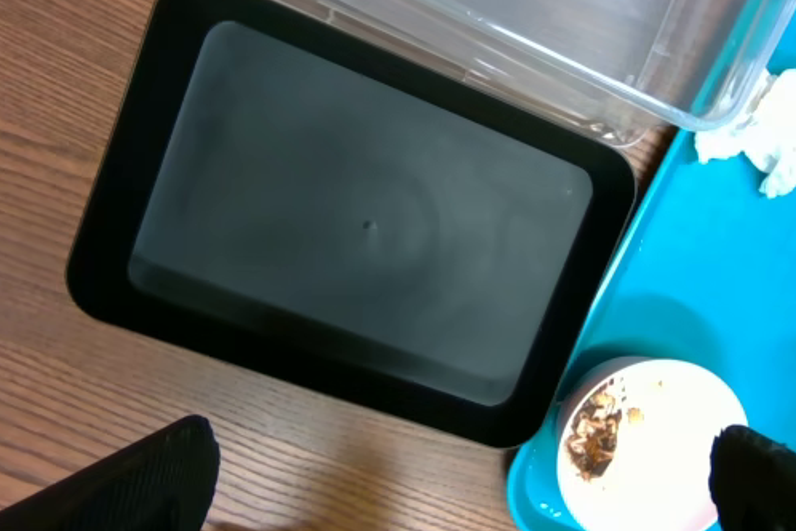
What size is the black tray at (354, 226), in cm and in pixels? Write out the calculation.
Real span ≈ 28.0 cm
Edges: (113, 133), (592, 295)
Span in the image = √((592 − 113)² + (295 − 133)²) = 506 px
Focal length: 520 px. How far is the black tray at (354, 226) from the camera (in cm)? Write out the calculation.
Distance = focal length × real span ÷ span in the image = 520 × 28.0 ÷ 506 = 28.8 cm
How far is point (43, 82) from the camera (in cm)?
28.8
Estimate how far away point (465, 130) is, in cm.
31.6
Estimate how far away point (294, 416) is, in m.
0.327
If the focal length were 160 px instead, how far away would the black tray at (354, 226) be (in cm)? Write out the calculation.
Distance = focal length × real span ÷ span in the image = 160 × 28.0 ÷ 506 = 8.9 cm
